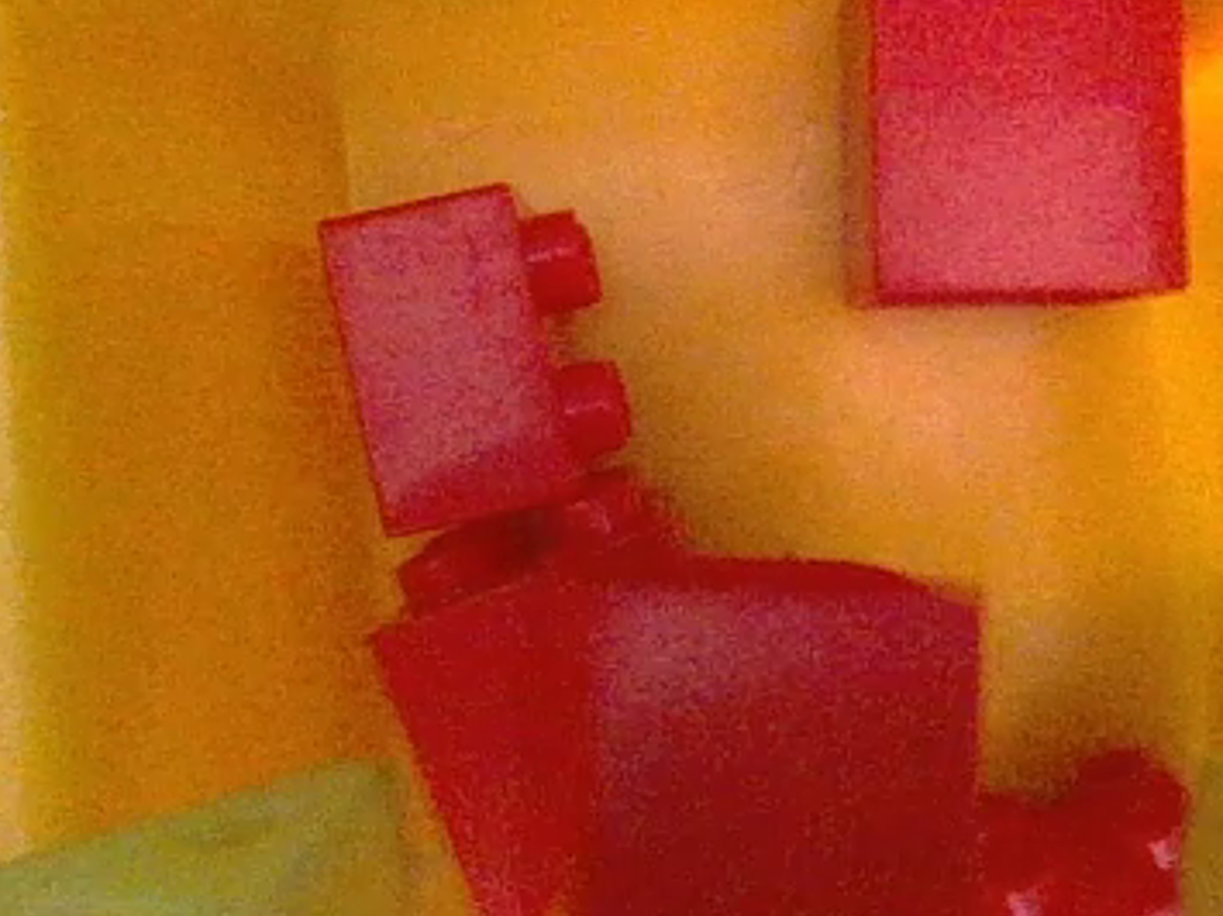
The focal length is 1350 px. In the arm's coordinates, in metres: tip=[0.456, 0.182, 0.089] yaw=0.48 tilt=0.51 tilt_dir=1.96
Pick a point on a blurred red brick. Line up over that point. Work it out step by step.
Blurred red brick: at (769, 831)
Going straight down, the gripper lands at: (791, 821)
Offset right in the image ≈ -0.001 m
Offset up in the image ≈ 0.000 m
Image right, in the arm's axes = (cos(yaw), sin(yaw)) = (cos(0.48), sin(0.48)) = (0.887, 0.462)
Image up, in the arm's axes = (-sin(yaw), cos(yaw)) = (-0.462, 0.887)
Move = offset right * image right + offset up * image up = -0.001 * (0.887, 0.462) + 0.000 * (-0.462, 0.887) = (-0.001, 0.000) m
Target = tip + move = (0.456, 0.182) + (-0.001, 0.000) = (0.455, 0.182) m
Length of the move = sqrt((-0.001)^2 + 0.000^2) = 0.001 m
Lined up already (within 0.02 m)? 0.001 < 0.02, so yes
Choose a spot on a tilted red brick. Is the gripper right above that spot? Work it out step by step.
Tilted red brick: at (456, 352)
Going straight down, the gripper lands at: (791, 821)
Offset right in the image ≈ -0.030 m
Offset up in the image ≈ 0.035 m
Image right, in the arm's axes = (cos(yaw), sin(yaw)) = (cos(0.48), sin(0.48)) = (0.887, 0.462)
Image up, in the arm's axes = (-sin(yaw), cos(yaw)) = (-0.462, 0.887)
Move = offset right * image right + offset up * image up = -0.030 * (0.887, 0.462) + 0.035 * (-0.462, 0.887) = (-0.043, 0.017) m
Target = tip + move = (0.456, 0.182) + (-0.043, 0.017) = (0.413, 0.199) m
Length of the move = sqrt((-0.043)^2 + 0.017^2) = 0.046 m
Lined up (within 0.02 m)? 0.046 >= 0.02, so no
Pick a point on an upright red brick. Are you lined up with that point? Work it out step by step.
Upright red brick: at (1021, 108)
Going straight down, the gripper lands at: (791, 821)
Offset right in the image ≈ 0.025 m
Offset up in the image ≈ 0.059 m
Image right, in the arm's axes = (cos(yaw), sin(yaw)) = (cos(0.48), sin(0.48)) = (0.887, 0.462)
Image up, in the arm's axes = (-sin(yaw), cos(yaw)) = (-0.462, 0.887)
Move = offset right * image right + offset up * image up = 0.025 * (0.887, 0.462) + 0.059 * (-0.462, 0.887) = (-0.005, 0.064) m
Target = tip + move = (0.456, 0.182) + (-0.005, 0.064) = (0.451, 0.246) m
Length of the move = sqrt((-0.005)^2 + 0.064^2) = 0.064 m
Lined up (within 0.02 m)? 0.064 >= 0.02, so no
